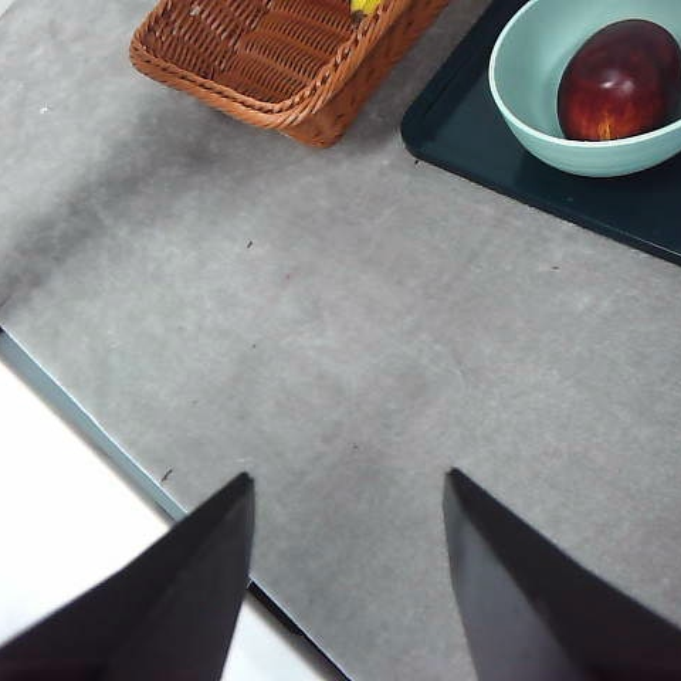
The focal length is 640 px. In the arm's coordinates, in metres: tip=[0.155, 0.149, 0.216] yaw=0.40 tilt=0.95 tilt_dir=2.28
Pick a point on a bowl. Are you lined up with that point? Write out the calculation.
Bowl: at (541, 39)
Where the gripper would land, going straight down: (518, 610)
Gap right in the image ≈ 0.056 m
Gap up in the image ≈ 0.287 m
Image right, in the arm's axes = (cos(yaw), sin(yaw)) = (cos(0.40), sin(0.40)) = (0.921, 0.389)
Image up, in the arm's axes = (-sin(yaw), cos(yaw)) = (-0.389, 0.921)
Move = gap right × image right + gap up × image up = 0.056 × (0.921, 0.389) + 0.287 × (-0.389, 0.921) = (-0.060, 0.286) m
New position = tip + move = (0.155, 0.149) + (-0.060, 0.286) = (0.095, 0.435) m
Length of the move = √((-0.060)² + 0.286²) = 0.292 m
Lined up (within 0.02 m)? 0.292 ≥ 0.02, so no
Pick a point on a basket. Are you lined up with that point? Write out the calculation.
Basket: at (288, 67)
Where the gripper would land, going straight down: (518, 610)
Gap right in the image ≈ -0.116 m
Gap up in the image ≈ 0.370 m
Image right, in the arm's axes = (cos(yaw), sin(yaw)) = (cos(0.40), sin(0.40)) = (0.921, 0.389)
Image up, in the arm's axes = (-sin(yaw), cos(yaw)) = (-0.389, 0.921)
Move = gap right × image right + gap up × image up = -0.116 × (0.921, 0.389) + 0.370 × (-0.389, 0.921) = (-0.251, 0.296) m
New position = tip + move = (0.155, 0.149) + (-0.251, 0.296) = (-0.096, 0.445) m
Length of the move = √((-0.251)² + 0.296²) = 0.388 m
Lined up (within 0.02 m)? 0.388 ≥ 0.02, so no
